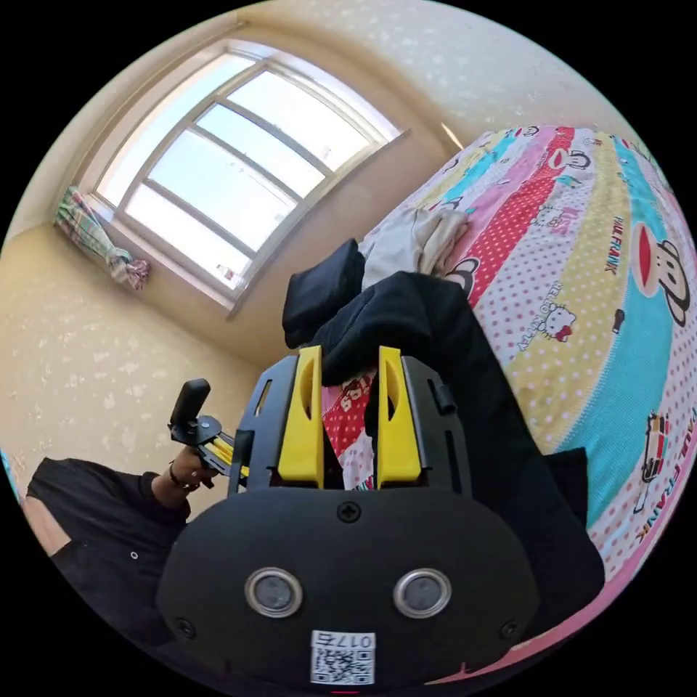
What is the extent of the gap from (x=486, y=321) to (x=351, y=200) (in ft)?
4.026

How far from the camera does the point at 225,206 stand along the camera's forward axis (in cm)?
101.9

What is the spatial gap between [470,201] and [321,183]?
113.5cm

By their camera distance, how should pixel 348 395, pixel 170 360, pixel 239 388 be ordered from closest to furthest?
pixel 348 395 → pixel 170 360 → pixel 239 388

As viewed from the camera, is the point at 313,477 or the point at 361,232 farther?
the point at 361,232

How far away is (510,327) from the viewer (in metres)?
0.231

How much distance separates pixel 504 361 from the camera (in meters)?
0.221

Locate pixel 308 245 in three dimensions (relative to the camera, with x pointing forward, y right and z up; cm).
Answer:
(115.4, -26.0, 69.1)

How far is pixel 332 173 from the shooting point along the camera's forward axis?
3.548 feet

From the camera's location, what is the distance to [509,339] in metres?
0.226

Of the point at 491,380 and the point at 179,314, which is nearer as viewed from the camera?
the point at 491,380

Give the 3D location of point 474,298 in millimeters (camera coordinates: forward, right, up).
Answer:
(303, 216, 98)

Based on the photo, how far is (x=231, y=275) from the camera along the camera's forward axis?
115.6cm

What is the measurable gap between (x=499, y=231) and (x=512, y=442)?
41.7 centimetres

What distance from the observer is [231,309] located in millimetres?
1229

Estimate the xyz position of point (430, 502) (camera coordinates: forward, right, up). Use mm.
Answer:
(45, 22, -41)

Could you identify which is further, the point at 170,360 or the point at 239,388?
the point at 239,388

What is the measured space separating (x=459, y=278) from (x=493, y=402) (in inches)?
10.42

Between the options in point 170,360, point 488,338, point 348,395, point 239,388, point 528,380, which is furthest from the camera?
point 239,388

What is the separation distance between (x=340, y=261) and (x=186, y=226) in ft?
4.365

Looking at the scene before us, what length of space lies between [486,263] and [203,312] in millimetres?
1563

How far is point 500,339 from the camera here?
0.237 metres

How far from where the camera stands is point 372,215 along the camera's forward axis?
112.8 cm
